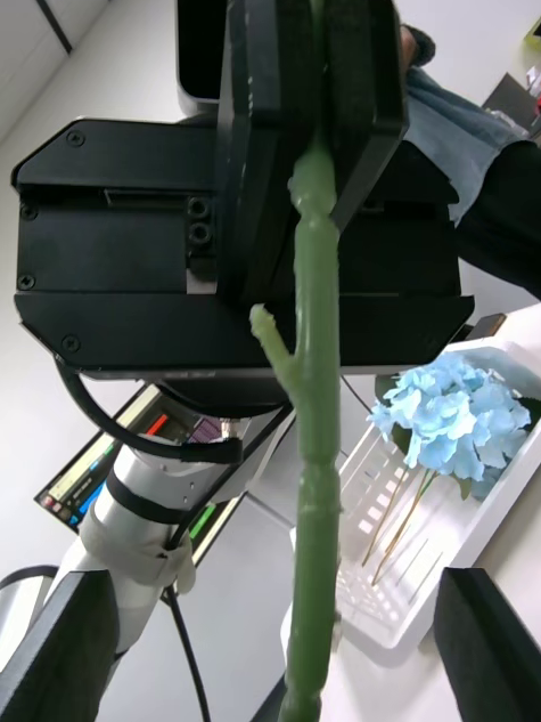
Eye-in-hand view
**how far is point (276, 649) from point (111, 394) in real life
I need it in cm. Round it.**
approximately 155 centimeters

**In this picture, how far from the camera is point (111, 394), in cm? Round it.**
approximately 221 centimeters

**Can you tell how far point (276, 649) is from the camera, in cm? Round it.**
approximately 227 centimeters

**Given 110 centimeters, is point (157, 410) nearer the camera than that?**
no

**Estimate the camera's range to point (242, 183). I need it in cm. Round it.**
approximately 7 centimeters

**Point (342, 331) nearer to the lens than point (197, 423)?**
yes

